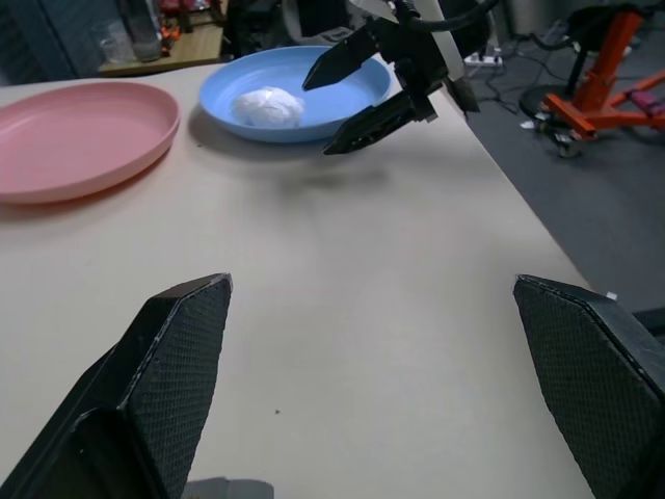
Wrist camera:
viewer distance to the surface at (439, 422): 0.190 m
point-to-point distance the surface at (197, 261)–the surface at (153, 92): 0.244 m
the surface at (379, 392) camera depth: 0.203 m
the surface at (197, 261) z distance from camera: 0.276 m
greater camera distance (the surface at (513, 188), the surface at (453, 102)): the surface at (453, 102)
